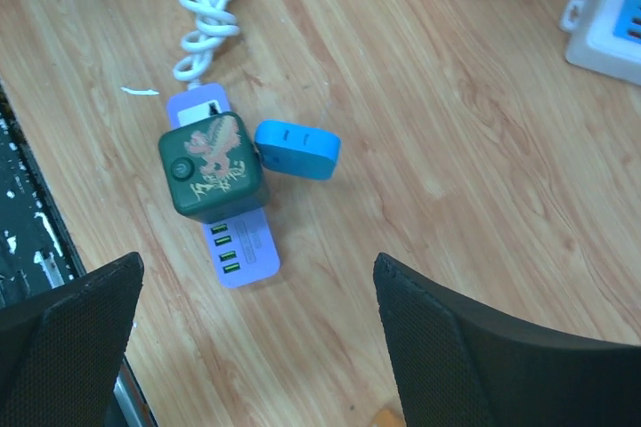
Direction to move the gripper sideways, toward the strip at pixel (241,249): left.
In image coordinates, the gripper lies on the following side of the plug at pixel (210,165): right.
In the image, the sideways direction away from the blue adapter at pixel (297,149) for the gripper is left.
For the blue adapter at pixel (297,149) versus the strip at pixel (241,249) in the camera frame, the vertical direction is up.
